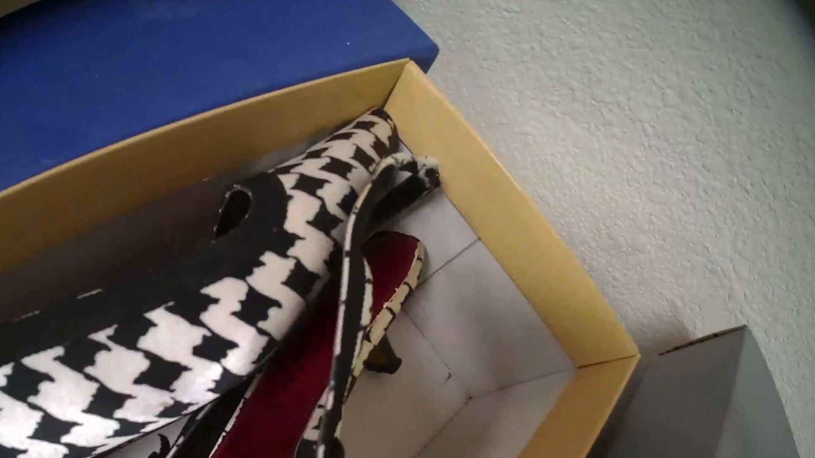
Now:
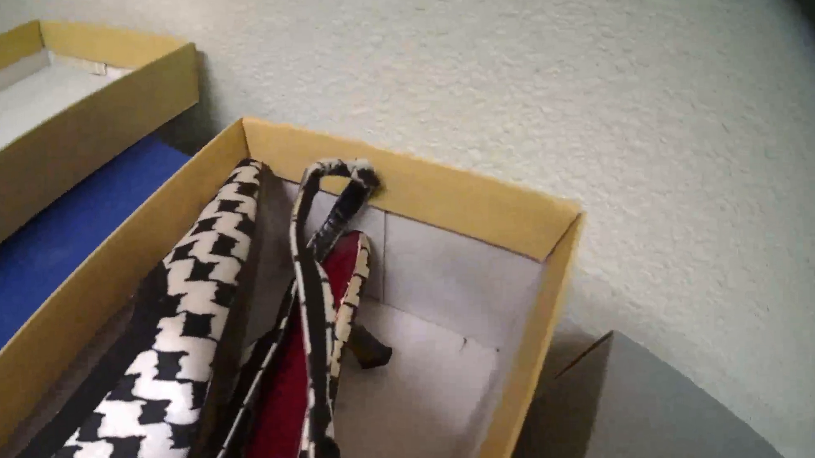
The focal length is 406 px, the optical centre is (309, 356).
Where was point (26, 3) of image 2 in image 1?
out of view
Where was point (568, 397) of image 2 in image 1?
[684, 374]
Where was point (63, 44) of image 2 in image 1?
out of view
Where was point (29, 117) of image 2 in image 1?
out of view
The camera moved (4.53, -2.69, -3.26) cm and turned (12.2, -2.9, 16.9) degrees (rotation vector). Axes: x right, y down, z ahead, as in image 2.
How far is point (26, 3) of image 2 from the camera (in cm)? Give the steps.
In image 1: out of view, so can't triangulate
Depth ≈ 27.7 cm
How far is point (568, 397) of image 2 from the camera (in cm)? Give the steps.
In image 1: (684, 374)
Lens distortion: too large to triangulate
Depth ≈ 16.4 cm
